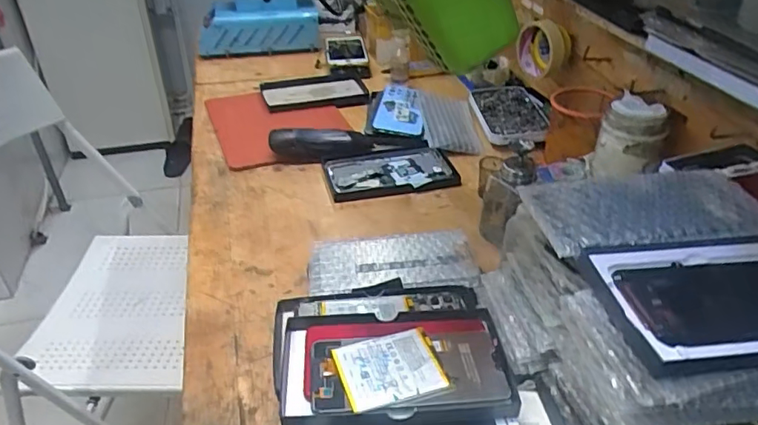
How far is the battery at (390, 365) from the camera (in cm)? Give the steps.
Edges: (340, 382), (437, 357)
True size across the line of sight ≈ 7.9 cm
Apparent size = √((437 − 340)² + (382 − 357)²) = 100 px
Focal length ≈ 550 px
Distance = focal length × true size / apparent size = 550 × 7.9 / 100 = 43.5 cm
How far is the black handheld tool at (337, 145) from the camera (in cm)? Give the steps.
Edges: (268, 145), (426, 145)
True size across the line of sight ≈ 23.1 cm
Apparent size = 426 − 268 = 158 px
Distance = focal length × true size / apparent size = 550 × 23.1 / 158 = 80.4 cm
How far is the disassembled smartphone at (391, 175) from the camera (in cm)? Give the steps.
Edges: (326, 182), (453, 165)
True size across the line of sight ≈ 17.8 cm
Apparent size = √((453 − 326)² + (182 − 165)²) = 128 px
Distance = focal length × true size / apparent size = 550 × 17.8 / 128 = 76.5 cm
